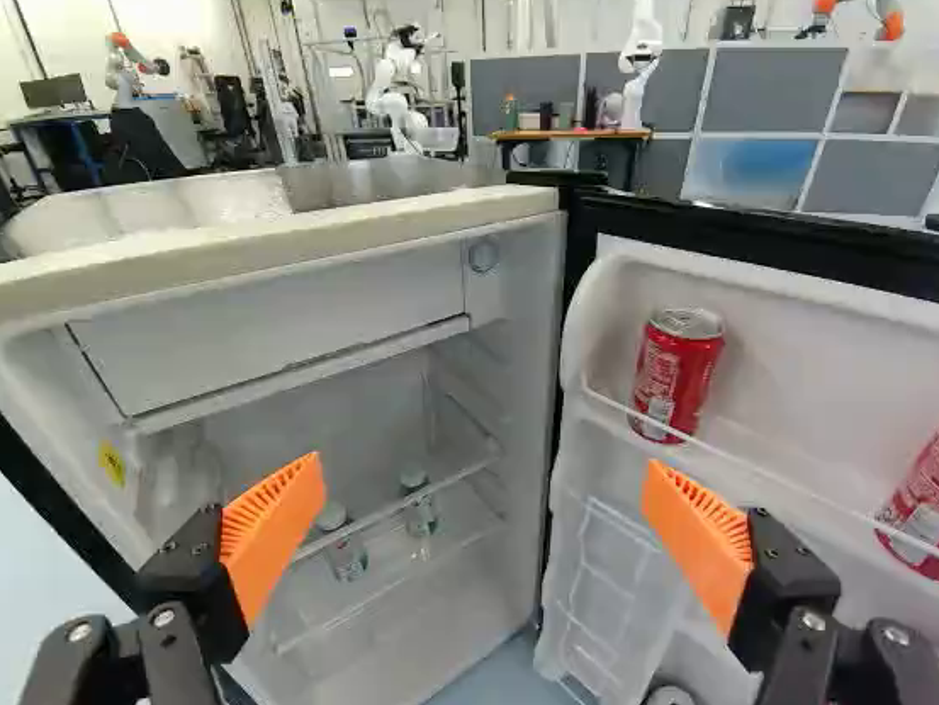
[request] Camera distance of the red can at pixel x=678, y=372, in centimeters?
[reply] It's about 29.8 cm away.
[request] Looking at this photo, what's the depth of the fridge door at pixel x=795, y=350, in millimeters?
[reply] Maybe 286 mm.
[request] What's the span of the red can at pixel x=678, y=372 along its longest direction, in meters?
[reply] Roughly 0.107 m.
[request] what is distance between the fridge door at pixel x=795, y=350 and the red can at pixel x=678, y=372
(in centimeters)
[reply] That's roughly 8.1 cm.
